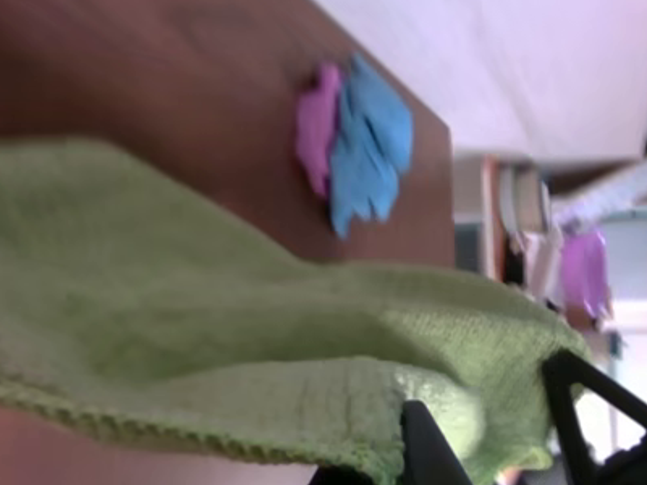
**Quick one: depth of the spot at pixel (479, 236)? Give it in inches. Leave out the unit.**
49.8

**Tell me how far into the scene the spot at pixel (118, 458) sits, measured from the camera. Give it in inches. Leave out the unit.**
12.5

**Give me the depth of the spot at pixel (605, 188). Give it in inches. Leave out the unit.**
54.3

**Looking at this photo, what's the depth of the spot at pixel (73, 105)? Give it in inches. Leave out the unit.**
11.9

